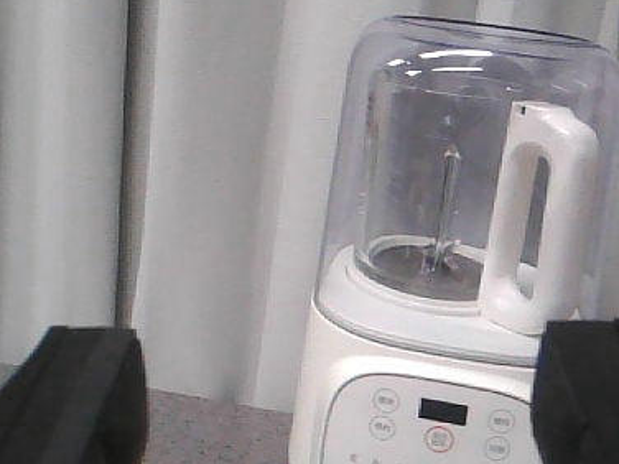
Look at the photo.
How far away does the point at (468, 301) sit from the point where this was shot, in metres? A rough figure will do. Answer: 0.57
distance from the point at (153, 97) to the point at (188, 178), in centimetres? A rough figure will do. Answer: 8
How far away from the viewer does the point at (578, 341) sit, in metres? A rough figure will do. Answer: 0.11
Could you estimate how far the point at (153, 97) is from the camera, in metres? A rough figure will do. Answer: 0.69
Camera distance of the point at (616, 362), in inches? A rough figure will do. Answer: 4
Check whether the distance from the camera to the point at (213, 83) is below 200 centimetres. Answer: yep
